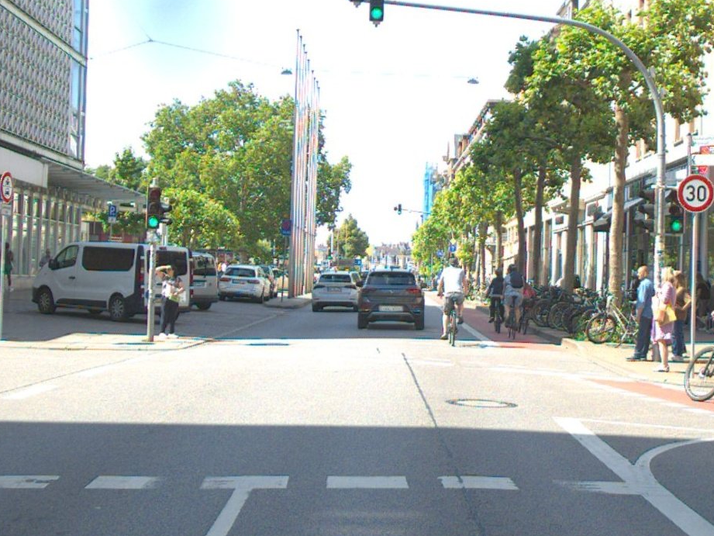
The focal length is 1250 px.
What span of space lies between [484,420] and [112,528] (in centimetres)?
603

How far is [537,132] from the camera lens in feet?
119

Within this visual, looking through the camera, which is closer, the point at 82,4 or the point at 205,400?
the point at 205,400

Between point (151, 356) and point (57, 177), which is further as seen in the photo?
point (57, 177)

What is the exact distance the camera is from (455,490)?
28.9ft

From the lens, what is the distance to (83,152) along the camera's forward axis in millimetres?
53226

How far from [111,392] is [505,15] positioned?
11.7 metres

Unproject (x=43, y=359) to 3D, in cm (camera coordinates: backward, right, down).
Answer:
(-2084, -517, 144)

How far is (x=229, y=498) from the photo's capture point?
8.70m

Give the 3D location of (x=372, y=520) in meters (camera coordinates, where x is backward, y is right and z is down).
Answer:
(-7.84, 0.10, 1.51)

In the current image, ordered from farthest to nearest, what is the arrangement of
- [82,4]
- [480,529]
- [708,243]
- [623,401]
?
[82,4], [708,243], [623,401], [480,529]

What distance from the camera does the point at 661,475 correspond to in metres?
9.94

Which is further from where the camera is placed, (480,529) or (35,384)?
(35,384)

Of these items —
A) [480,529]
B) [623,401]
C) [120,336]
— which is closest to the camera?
[480,529]

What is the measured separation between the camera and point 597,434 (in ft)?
39.9

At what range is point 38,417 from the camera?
41.7ft

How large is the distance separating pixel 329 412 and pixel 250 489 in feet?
15.0

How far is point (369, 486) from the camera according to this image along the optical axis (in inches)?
355

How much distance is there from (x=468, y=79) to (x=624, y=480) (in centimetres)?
4315

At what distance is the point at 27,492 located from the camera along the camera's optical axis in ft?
28.8

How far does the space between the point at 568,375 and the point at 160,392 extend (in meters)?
7.06

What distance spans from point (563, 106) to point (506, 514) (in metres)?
28.8

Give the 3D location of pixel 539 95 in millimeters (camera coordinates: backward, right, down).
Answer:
(-28175, 4132, -3707)
